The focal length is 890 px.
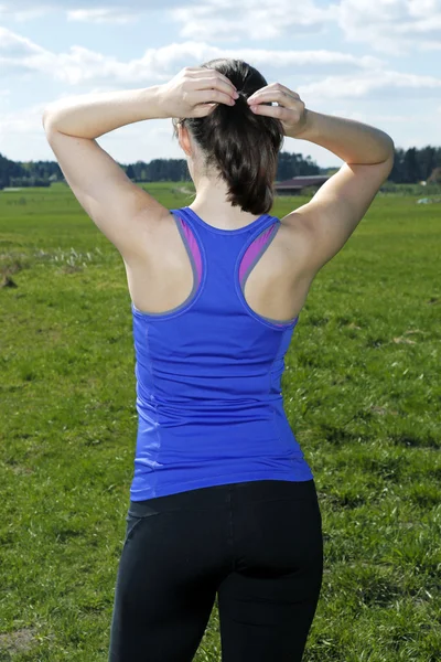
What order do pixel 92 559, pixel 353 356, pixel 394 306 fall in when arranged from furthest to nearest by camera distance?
pixel 394 306 → pixel 353 356 → pixel 92 559

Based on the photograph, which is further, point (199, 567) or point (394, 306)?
point (394, 306)

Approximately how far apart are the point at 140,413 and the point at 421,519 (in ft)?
15.0

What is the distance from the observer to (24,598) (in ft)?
19.6

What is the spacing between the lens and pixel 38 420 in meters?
10.1

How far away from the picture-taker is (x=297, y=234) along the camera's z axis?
262 cm

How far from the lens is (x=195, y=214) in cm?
249

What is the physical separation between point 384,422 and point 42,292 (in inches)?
467

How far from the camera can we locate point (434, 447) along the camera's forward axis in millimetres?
8523

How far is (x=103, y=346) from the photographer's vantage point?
13.8 m

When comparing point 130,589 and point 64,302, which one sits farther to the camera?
point 64,302

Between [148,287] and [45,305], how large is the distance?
52.3ft

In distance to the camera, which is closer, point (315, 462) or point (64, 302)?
point (315, 462)

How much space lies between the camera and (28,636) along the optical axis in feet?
18.0

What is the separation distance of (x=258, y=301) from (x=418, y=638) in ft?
10.8

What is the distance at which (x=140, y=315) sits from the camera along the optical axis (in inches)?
99.6

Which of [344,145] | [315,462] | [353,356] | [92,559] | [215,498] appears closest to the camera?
[215,498]

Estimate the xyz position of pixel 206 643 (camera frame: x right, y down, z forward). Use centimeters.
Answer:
(-8, 179, 511)

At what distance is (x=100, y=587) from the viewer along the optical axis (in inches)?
238

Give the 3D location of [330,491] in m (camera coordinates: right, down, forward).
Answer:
(0.91, 1.33, 7.39)

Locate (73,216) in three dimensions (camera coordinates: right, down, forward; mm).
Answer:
(-12704, -9849, 77000)

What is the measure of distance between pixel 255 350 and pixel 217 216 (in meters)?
0.39

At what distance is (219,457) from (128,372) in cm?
977
